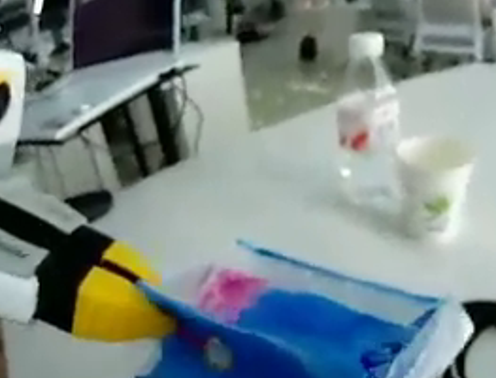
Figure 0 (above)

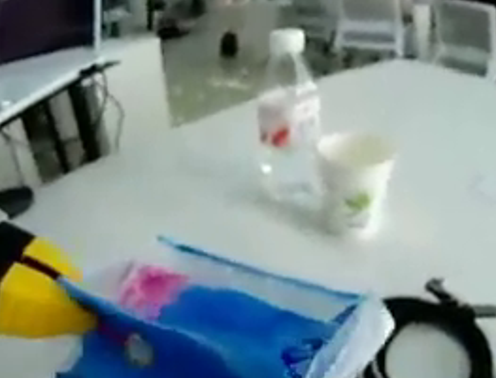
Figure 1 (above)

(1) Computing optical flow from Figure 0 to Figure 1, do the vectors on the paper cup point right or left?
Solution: Left
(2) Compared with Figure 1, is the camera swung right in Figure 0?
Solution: No
